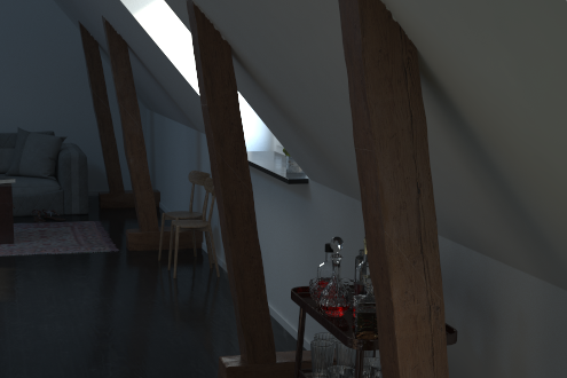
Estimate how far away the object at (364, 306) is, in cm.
337.4
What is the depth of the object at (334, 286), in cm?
364.4
